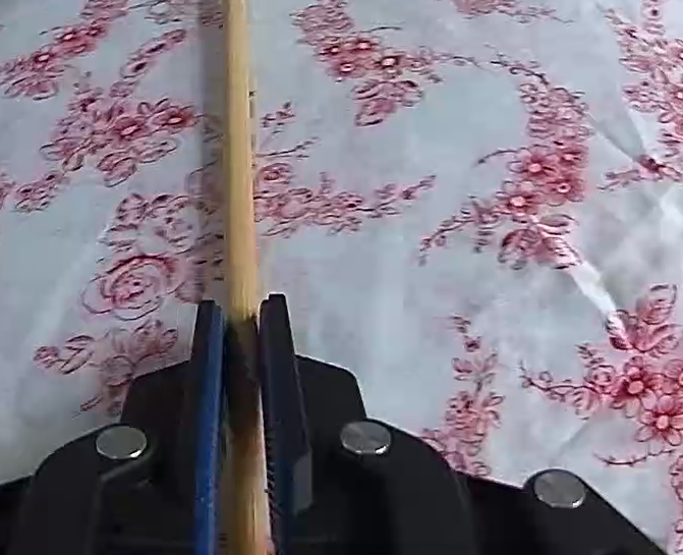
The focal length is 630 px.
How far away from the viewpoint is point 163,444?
85mm

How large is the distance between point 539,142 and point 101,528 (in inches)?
5.32

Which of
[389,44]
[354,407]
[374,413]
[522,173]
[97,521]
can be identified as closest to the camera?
[97,521]

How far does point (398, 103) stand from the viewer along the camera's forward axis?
0.533 ft

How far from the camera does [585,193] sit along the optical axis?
14.8 cm

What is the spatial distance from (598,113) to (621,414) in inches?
3.25

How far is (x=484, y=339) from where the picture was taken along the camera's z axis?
13.2cm

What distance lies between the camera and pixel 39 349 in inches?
5.17

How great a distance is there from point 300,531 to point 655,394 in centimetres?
8.8

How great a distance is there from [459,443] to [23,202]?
0.122 m

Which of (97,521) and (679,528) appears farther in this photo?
(679,528)

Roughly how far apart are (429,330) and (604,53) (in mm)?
105

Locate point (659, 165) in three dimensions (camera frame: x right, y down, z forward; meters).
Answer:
(0.086, -0.026, 0.151)

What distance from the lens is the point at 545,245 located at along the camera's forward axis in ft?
0.464

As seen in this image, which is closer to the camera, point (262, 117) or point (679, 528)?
point (679, 528)

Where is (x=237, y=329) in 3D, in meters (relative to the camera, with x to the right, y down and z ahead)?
(-0.021, 0.011, 0.129)

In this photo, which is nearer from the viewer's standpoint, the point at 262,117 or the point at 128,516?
the point at 128,516

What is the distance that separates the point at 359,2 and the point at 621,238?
10.8 centimetres

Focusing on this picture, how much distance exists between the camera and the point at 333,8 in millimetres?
183

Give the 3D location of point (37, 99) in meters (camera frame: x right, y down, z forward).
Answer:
(-0.091, -0.051, 0.166)

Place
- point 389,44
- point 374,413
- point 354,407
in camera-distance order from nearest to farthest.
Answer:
point 354,407
point 374,413
point 389,44

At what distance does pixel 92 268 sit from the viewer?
0.141 meters

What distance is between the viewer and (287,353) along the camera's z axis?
104 millimetres
